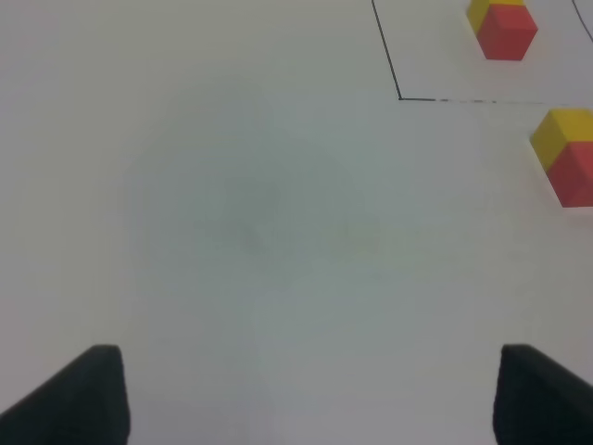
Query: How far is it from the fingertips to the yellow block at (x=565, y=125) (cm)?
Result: 44.1 cm
